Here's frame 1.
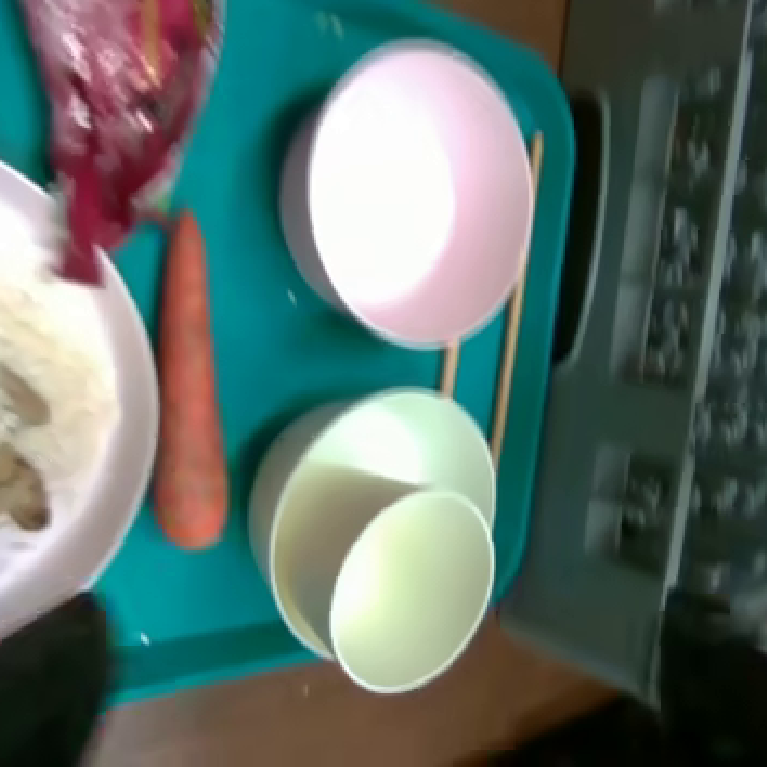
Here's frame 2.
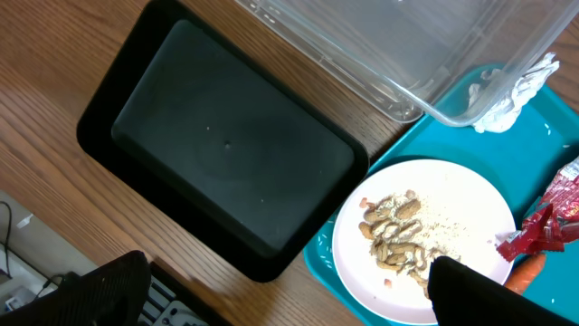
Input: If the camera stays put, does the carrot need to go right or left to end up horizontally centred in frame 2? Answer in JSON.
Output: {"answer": "left"}
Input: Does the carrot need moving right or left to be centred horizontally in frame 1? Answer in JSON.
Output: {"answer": "right"}
